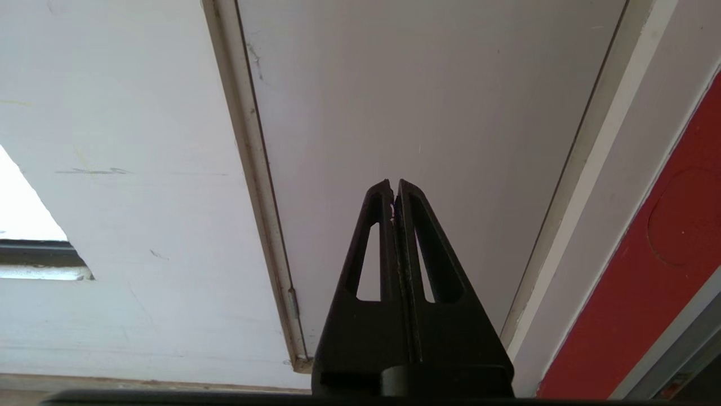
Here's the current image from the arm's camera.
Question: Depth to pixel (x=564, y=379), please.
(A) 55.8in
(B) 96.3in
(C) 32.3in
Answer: C

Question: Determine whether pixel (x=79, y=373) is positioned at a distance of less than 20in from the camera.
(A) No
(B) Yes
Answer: A

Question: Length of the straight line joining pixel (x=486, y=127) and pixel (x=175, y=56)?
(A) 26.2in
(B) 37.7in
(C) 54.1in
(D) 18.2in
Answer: D

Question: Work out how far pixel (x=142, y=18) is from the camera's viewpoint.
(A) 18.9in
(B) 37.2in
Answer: A

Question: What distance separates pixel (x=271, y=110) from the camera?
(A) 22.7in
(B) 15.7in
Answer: A

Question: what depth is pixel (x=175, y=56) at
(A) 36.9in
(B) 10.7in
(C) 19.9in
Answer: C

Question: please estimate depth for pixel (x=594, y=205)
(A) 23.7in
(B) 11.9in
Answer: A

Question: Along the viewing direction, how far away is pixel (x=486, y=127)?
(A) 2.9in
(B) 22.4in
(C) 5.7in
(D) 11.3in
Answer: B

